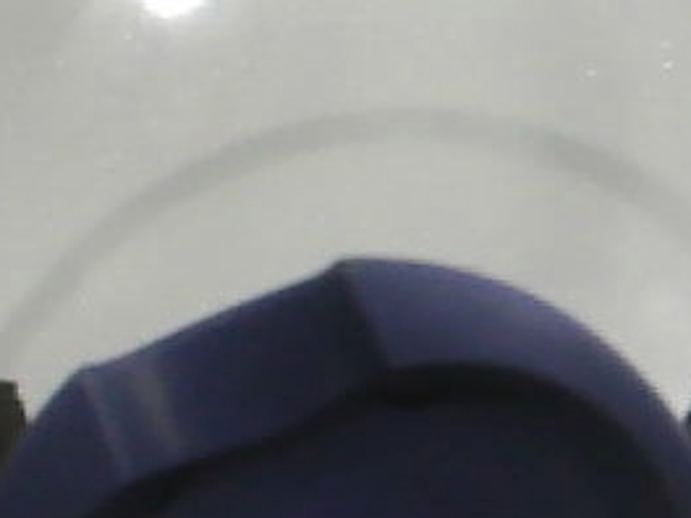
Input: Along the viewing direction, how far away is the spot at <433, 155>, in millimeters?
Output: 224 mm
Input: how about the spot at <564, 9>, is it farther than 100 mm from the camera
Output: yes
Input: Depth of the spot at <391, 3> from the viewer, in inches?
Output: 8.7 in
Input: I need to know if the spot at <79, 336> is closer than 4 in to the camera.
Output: no
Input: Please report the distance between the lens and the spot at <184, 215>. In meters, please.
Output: 0.226 m
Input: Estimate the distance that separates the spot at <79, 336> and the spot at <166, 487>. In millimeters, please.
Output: 147 mm
